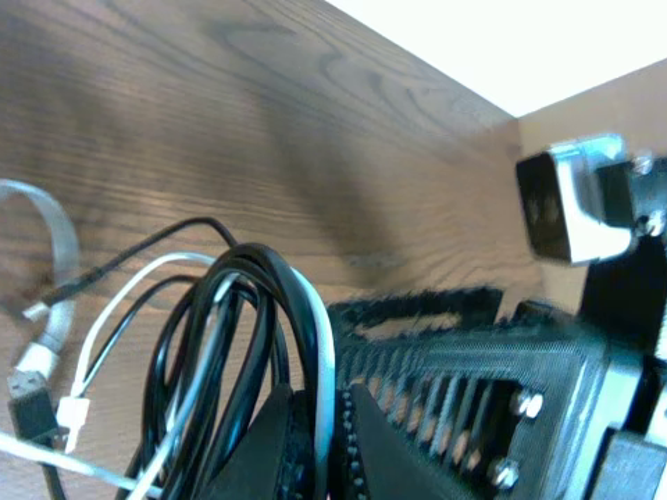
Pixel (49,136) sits 28.5cm from the camera.
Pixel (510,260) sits 76.9cm from the camera.
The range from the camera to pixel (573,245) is 14.9cm.
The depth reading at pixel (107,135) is 31.3cm.
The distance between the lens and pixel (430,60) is 67.6cm.
